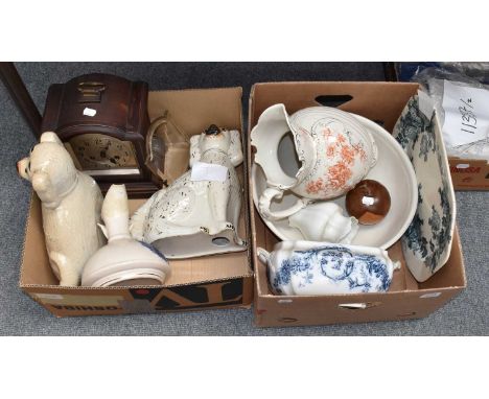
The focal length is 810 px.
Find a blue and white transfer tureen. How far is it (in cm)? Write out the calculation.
Location: (327, 268)
Edge pixels: (259, 257), (398, 267)
Apparent size = √((398 − 259)² + (267 − 257)²) = 139 px
Actual size ≈ 27.1 cm
Distance from the camera = focal length × actual size / apparent size = 810 × 27.1 / 139 = 157.9 cm
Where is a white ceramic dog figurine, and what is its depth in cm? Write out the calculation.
Location: (64, 207)
Edge pixels: (46, 132), (78, 283)
Apparent size = √((78 − 46)² + (283 − 132)²) = 154 px
Actual size ≈ 31.9 cm
Distance from the camera = focal length × actual size / apparent size = 810 × 31.9 / 154 = 167.8 cm
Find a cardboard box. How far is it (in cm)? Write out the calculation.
Location: (402, 281)
Edge pixels: (323, 83), (363, 321)
Apparent size = √((363 − 323)² + (321 − 83)²) = 241 px
Actual size ≈ 50.1 cm
Distance from the camera = focal length × actual size / apparent size = 810 × 50.1 / 241 = 168.4 cm
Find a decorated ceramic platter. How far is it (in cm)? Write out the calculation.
Location: (431, 193)
Edge pixels: (416, 95), (433, 273)
Apparent size = √((433 − 416)² + (273 − 95)²) = 179 px
Actual size ≈ 37.5 cm
Distance from the camera = focal length × actual size / apparent size = 810 × 37.5 / 179 = 169.7 cm
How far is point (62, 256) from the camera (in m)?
1.668
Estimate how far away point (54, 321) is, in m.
1.781
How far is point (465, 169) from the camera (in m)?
1.833
